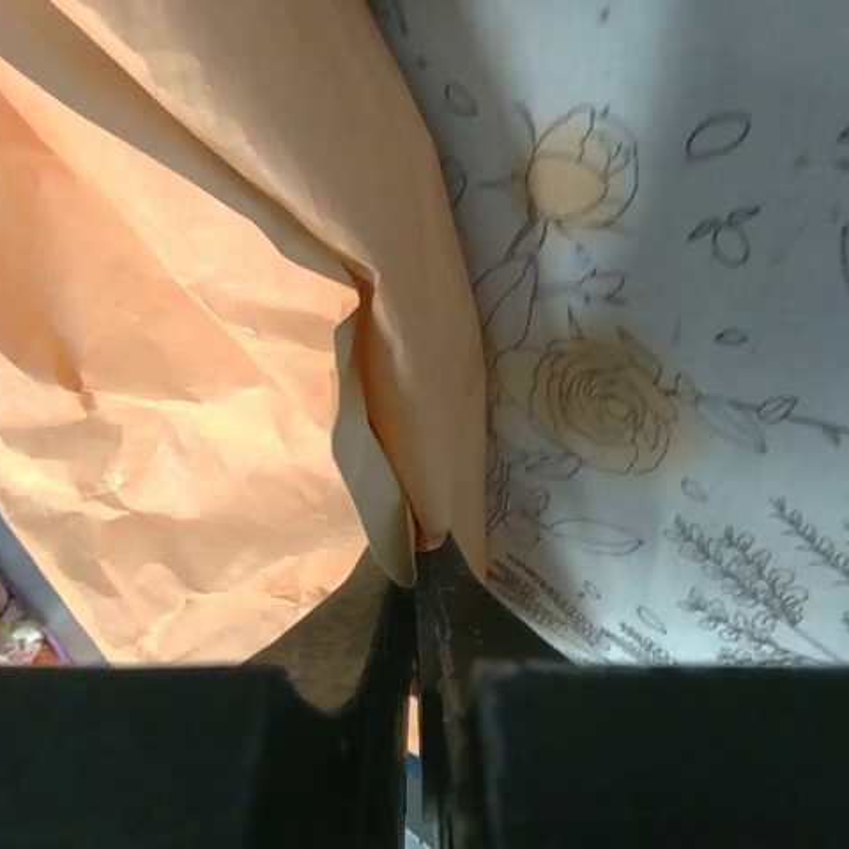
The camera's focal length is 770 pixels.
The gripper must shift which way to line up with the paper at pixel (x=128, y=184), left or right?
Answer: left
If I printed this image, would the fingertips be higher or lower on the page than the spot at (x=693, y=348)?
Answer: lower
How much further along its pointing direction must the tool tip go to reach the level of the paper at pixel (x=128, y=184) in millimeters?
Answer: 28
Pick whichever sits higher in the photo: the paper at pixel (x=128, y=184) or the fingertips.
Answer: the paper at pixel (x=128, y=184)
